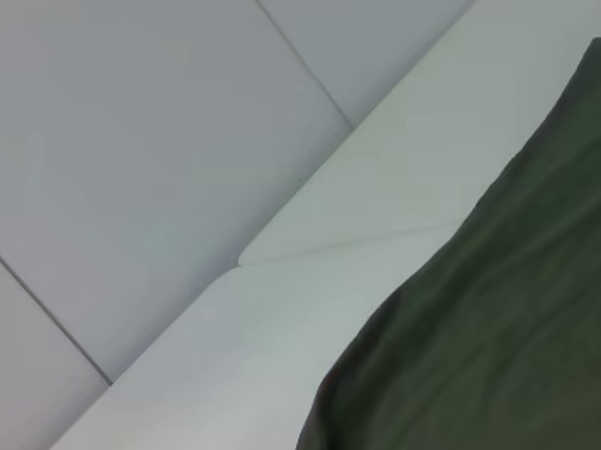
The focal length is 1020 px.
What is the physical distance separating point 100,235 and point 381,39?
0.392m

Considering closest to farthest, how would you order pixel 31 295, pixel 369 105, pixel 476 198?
pixel 476 198, pixel 31 295, pixel 369 105

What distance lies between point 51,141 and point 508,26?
47.0cm

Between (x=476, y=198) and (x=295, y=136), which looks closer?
(x=476, y=198)

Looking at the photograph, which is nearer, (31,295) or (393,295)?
(393,295)

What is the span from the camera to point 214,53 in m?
1.019

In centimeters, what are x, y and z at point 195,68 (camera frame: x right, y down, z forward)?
(-10.4, -15.5, 100.8)

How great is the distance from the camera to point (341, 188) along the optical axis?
3.179 ft

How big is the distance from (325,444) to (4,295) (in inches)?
17.48

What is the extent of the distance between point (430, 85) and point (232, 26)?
0.213 m

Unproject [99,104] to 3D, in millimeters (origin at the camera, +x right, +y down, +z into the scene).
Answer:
(-188, -113, 955)

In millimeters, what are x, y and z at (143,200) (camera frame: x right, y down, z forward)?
(-150, -23, 977)

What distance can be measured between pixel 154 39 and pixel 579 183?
1.656ft

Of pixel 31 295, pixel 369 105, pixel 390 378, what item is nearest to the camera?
pixel 390 378

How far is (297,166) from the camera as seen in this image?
1070mm

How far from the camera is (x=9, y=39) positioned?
910mm

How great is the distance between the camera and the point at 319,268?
82.9cm

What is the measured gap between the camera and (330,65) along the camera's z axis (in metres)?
1.094

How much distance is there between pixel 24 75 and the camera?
0.917m

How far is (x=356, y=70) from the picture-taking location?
1.112 metres

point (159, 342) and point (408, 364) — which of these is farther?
point (159, 342)

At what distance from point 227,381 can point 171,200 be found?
28.1 cm

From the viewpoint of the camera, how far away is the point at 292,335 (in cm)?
74.6
